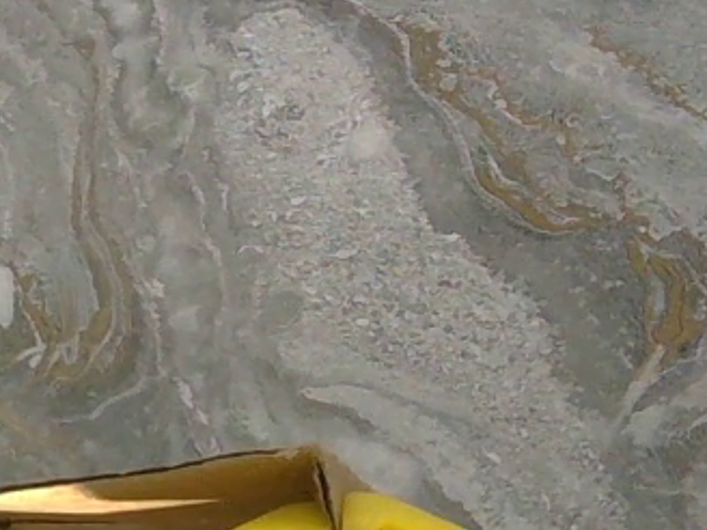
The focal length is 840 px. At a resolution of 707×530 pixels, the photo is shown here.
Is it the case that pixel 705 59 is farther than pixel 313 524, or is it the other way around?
pixel 705 59

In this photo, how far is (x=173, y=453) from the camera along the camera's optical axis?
22.8cm

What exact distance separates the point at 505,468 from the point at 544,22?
0.126 meters

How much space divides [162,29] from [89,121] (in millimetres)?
40

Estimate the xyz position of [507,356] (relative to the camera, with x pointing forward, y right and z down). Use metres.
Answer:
(0.214, 0.038, 0.023)

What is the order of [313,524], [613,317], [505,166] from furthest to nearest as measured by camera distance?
[505,166], [613,317], [313,524]

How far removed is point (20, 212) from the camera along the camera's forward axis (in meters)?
0.269

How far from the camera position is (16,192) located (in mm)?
272

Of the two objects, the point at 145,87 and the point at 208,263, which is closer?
the point at 208,263

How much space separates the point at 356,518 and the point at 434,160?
0.161 meters

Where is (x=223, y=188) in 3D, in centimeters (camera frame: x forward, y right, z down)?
(25.2, -3.9, -2.3)

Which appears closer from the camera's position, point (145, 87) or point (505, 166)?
point (505, 166)

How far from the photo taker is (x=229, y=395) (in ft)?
0.753

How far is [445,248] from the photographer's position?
0.746ft

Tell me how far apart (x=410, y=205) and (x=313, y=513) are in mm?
153

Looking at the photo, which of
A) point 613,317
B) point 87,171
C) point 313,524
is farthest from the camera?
point 87,171

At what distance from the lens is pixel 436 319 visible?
8.72 inches

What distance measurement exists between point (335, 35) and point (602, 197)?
0.097m

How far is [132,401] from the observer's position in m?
0.237

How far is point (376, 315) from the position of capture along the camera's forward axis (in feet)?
0.742

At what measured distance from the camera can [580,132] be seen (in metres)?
0.228

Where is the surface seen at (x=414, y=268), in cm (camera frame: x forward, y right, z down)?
(22.8, 1.6, 0.1)

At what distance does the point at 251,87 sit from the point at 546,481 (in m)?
0.145
